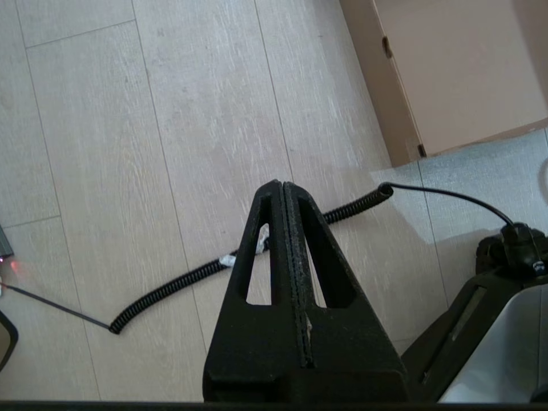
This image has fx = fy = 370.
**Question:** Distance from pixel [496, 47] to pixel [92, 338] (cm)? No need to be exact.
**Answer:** About 84 centimeters.

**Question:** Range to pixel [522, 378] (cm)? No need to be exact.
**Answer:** About 37 centimeters.

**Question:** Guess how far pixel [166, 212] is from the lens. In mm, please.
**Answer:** About 630 millimeters.

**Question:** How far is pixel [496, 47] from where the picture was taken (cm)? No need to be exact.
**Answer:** About 62 centimeters.

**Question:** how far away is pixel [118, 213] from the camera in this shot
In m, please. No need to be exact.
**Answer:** About 0.63 meters.

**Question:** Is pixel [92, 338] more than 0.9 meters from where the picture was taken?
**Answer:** No.

